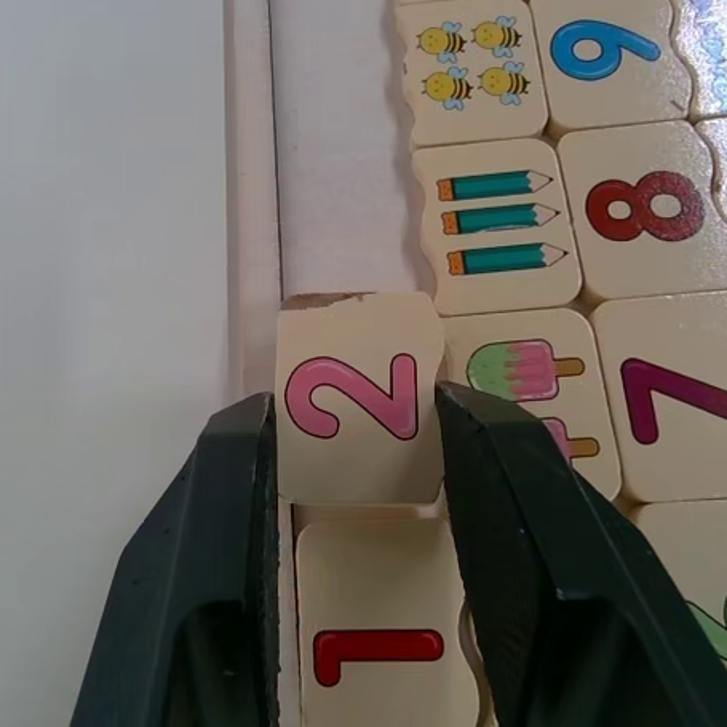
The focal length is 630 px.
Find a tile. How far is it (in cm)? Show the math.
Location: (703, 432)
Edges: (675, 296), (715, 497)
Size in pixels = sqrt((715 - 675)**2 + (497 - 296)**2) = 205 px
Actual size ~ 3.4 cm
Distance from the camera = focal length * actual size / size in pixels = 630 * 3.4 / 205 = 10.4 cm
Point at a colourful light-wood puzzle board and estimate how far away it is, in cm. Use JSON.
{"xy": [646, 83], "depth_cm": 12.2}
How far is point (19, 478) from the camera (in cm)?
11.8
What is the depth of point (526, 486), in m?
0.069
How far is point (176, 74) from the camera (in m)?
0.141
